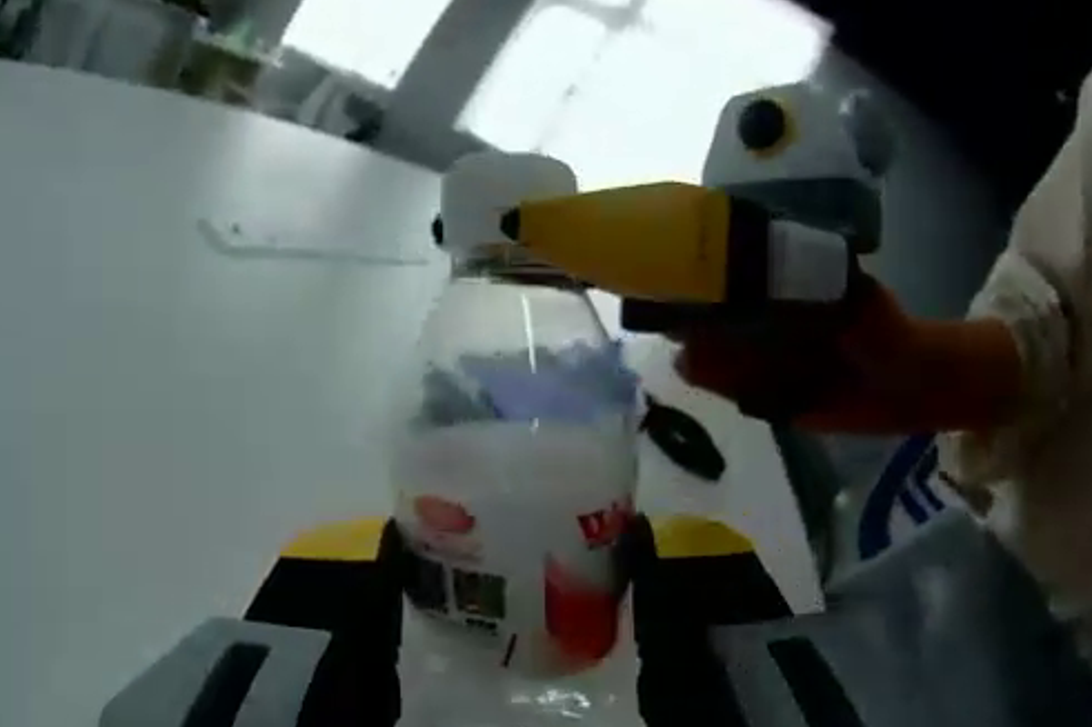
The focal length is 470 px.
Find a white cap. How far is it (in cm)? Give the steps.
Location: (485, 181)
Opposite edges: (440, 207), (574, 182)
Size in pixels = √((574 − 440)² + (207 − 182)²) = 136 px
Physical size ≈ 3.0 cm
Depth = focal length × physical size ÷ size in pixels = 470 × 3.0 ÷ 136 = 10.4 cm
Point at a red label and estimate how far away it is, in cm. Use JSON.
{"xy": [441, 514], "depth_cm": 8.7}
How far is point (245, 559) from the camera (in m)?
0.137
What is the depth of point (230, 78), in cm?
251.5
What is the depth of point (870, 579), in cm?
30.1
